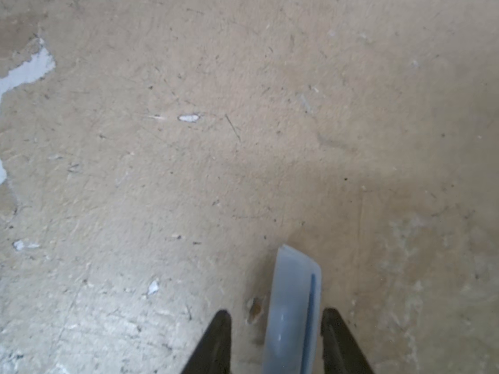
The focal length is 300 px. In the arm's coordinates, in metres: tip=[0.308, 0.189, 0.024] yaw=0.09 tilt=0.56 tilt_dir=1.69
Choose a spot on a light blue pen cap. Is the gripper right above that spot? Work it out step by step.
Light blue pen cap: pixel (288, 345)
Spot straight below the gripper: (270, 327)
Offset right in the picture ≈ 0.007 m
Offset up in the picture ≈ -0.005 m
Picture right, in the arm's axes = (cos(yaw), sin(yaw)) = (cos(0.09), sin(0.09)) = (0.996, 0.090)
Picture up, in the arm's axes = (-sin(yaw), cos(yaw)) = (-0.090, 0.996)
Move = offset right × picture right + offset up × picture up = 0.007 × (0.996, 0.090) + (-0.005) × (-0.090, 0.996) = (0.007, -0.004) m
Target = tip + move = (0.308, 0.189) + (0.007, -0.004) = (0.315, 0.185) m
Distance to move = √(0.007² + (-0.004)²) = 0.008 m
Lined up (within 0.02 m)? 0.008 < 0.02, so yes
